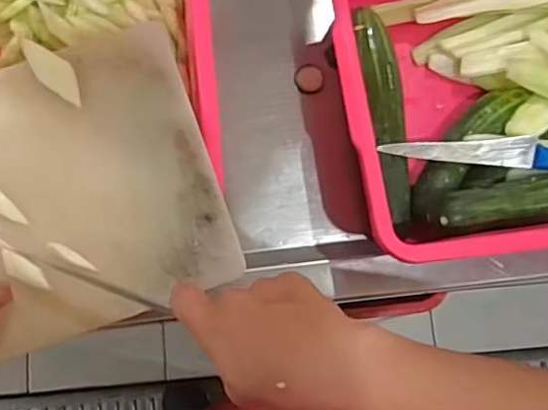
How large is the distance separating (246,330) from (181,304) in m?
0.056

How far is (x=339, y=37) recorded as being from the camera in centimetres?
55.4

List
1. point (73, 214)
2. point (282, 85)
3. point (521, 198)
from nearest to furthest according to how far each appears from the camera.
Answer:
point (73, 214) → point (521, 198) → point (282, 85)

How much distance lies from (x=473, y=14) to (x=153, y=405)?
111.1 centimetres

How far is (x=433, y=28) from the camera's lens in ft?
2.191

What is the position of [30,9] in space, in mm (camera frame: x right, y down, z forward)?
(-243, -195, 615)

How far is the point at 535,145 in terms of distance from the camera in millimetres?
596

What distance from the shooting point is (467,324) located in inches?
56.75

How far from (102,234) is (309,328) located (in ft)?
0.666

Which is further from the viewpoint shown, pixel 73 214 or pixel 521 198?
pixel 521 198

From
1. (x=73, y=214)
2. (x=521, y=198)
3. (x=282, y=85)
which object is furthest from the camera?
(x=282, y=85)

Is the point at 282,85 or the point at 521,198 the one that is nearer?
the point at 521,198

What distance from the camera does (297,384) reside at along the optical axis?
378 mm

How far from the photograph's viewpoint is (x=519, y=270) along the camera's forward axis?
25.18 inches

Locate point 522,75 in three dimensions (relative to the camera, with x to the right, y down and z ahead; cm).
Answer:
(24.5, -12.9, 63.3)

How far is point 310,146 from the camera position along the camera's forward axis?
663 millimetres

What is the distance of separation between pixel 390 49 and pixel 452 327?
0.956 metres

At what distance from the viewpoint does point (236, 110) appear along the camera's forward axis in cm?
66.9

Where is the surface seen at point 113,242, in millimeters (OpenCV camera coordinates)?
(-128, 30, 502)

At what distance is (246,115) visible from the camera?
0.668 meters

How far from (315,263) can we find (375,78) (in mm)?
192

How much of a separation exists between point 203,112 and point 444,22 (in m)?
0.294
